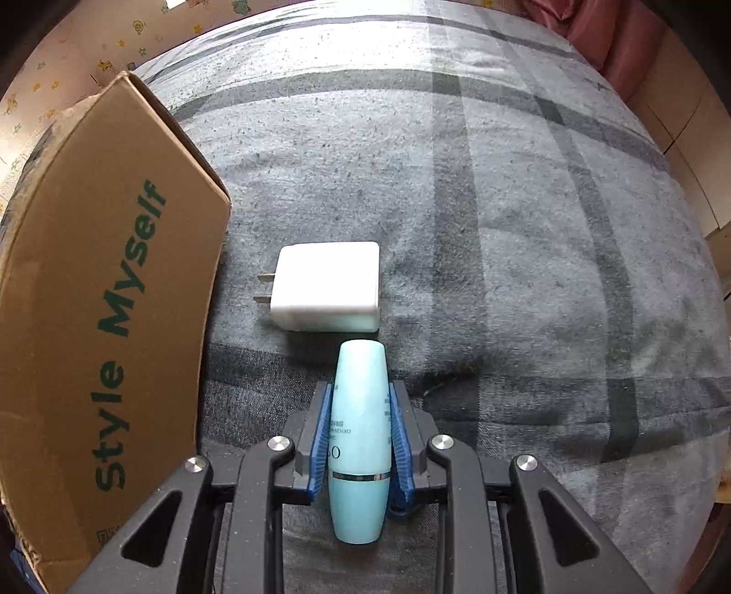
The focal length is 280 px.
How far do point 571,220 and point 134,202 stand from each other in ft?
0.792

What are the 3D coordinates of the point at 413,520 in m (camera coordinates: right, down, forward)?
(0.025, 0.097, 0.107)

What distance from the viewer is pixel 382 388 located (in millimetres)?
107

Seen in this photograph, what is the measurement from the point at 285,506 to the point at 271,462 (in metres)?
0.070

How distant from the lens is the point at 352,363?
0.111m

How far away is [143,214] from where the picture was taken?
3.31 inches

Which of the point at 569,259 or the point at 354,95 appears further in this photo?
the point at 354,95

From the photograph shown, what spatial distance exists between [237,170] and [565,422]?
0.883ft

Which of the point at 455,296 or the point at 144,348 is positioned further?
the point at 455,296

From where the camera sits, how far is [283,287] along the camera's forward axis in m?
0.127

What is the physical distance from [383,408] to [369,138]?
18.0 centimetres

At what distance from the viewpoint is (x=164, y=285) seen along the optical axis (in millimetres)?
102

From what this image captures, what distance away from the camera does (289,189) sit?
0.551ft

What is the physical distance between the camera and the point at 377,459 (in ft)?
0.309

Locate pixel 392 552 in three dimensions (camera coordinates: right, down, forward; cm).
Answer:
(1.6, 11.6, 10.2)

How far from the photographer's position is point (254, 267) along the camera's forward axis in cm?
15.5

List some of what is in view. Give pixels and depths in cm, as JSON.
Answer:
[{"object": "white plug charger", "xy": [327, 287], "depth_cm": 12.5}, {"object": "light blue bottle", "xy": [360, 425], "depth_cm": 9.8}]

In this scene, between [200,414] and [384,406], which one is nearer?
[384,406]
